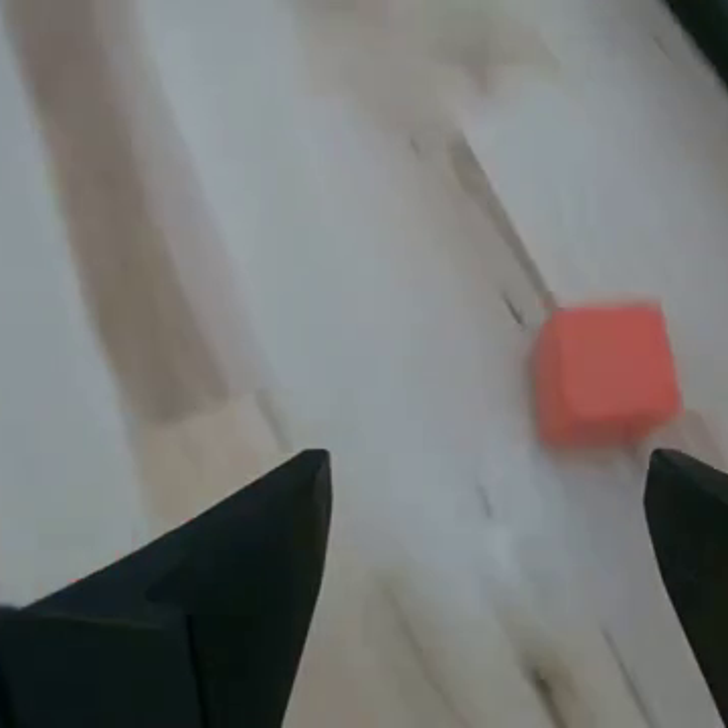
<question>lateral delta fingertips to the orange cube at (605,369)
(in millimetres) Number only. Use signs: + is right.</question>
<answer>31</answer>
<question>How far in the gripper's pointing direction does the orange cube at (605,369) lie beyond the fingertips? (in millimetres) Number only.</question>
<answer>53</answer>
